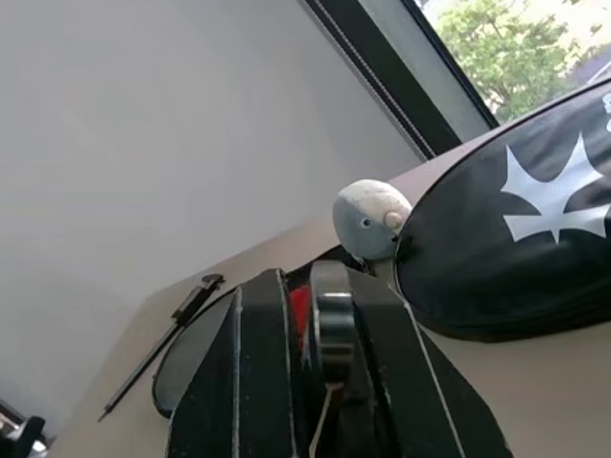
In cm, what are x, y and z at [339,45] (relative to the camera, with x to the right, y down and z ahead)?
(4.5, -25.8, 81.9)

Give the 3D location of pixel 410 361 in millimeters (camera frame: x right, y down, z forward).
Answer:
(12, 16, 72)

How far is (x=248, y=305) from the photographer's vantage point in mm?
80

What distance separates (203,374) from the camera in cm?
7.3

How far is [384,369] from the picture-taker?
69 mm

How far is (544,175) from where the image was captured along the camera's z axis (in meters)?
0.388

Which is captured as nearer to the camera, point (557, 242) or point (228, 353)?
point (228, 353)

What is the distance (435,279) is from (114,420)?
0.436 meters

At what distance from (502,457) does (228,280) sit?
66.6 centimetres

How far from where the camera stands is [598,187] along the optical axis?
344 mm

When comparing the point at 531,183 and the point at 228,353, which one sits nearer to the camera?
the point at 228,353

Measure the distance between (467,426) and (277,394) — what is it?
0.021 meters

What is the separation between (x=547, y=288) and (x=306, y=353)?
0.926 ft

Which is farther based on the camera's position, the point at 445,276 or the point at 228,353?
the point at 445,276

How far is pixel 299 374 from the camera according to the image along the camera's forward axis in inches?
2.80

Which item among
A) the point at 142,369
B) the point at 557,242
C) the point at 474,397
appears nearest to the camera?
the point at 474,397

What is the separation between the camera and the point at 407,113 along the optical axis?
2.708 ft

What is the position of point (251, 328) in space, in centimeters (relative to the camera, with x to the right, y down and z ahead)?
(-0.7, 1.3, 7.5)

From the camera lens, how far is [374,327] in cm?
7.6

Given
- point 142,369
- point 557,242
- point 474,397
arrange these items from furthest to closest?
point 142,369 → point 557,242 → point 474,397

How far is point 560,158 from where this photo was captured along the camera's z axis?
390 millimetres

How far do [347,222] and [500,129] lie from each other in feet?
0.480

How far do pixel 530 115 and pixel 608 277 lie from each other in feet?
0.613
